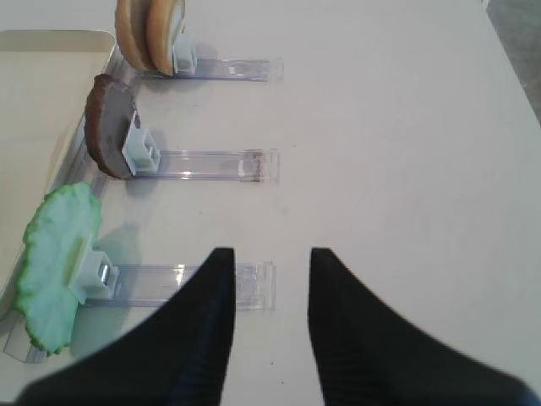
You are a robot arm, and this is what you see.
If I'm looking through this camera, how far away is pixel [142, 316] in centimeters? No need to be exact.

That's 32 centimeters.

Need depth of the bun halves seen at [150, 35] from the camera. (in centimeters) No need to be exact.

42 centimeters, roughly.

What depth would a depth sensor at the camera report for pixel [199, 321] in centimeters? No need to be exact.

8 centimeters.

Find the depth of the meat patty seen at [108, 127]. (in centimeters) No need to be exact.

Around 34 centimeters.

Tell me the distance between the camera and pixel [52, 84]. (in centimeters) No need to be exact.

I'd estimate 49 centimeters.

Estimate how far from the lens the lettuce seen at [55, 266] is. (in centimeters) No need to be exact.

Its depth is about 27 centimeters.

I'd like to know the distance between pixel [99, 332] and the meat patty seen at [108, 127]. (in centimeters) No need to be exact.

Estimated: 16 centimeters.

